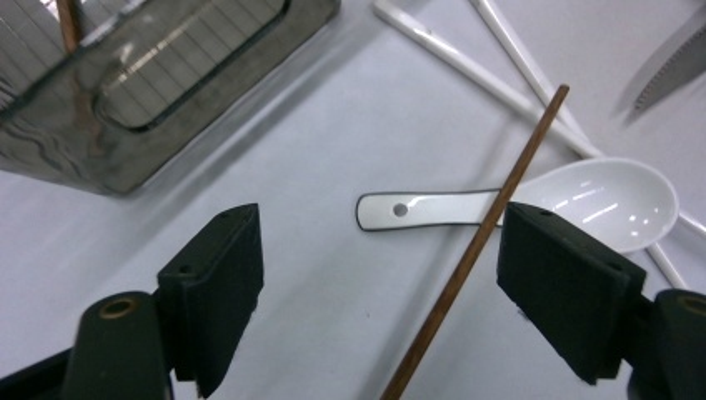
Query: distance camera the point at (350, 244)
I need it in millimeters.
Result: approx. 169 mm
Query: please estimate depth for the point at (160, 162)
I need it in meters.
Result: approx. 0.167 m
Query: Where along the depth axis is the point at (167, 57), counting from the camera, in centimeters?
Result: approx. 18.0 cm
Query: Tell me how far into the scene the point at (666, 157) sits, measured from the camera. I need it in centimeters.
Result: approx. 17.9 cm
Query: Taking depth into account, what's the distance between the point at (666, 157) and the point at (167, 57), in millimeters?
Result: approx. 254 mm
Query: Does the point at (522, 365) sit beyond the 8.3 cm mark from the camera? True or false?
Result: true
